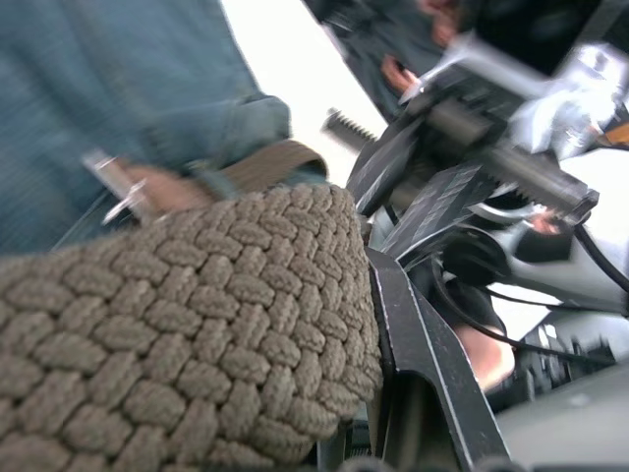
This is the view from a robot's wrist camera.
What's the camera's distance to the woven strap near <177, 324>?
Around 2.0 inches

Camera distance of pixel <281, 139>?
Around 13.6 inches

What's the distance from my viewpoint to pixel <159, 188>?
Around 8.0 inches

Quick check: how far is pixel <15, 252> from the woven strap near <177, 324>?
Around 5.5 inches

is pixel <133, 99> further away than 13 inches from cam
No

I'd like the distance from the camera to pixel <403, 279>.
Around 3.0 inches

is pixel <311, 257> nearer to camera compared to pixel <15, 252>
Yes

